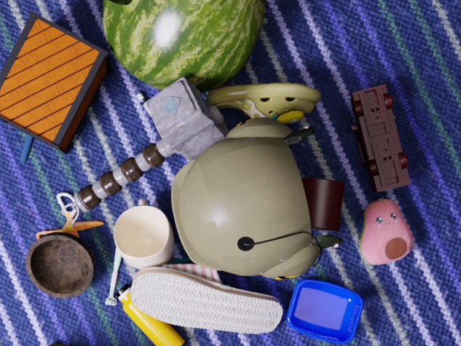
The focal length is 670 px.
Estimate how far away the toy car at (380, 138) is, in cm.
112.0
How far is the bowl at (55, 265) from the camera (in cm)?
117.4
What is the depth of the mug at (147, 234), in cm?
114.4
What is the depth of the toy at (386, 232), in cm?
112.5
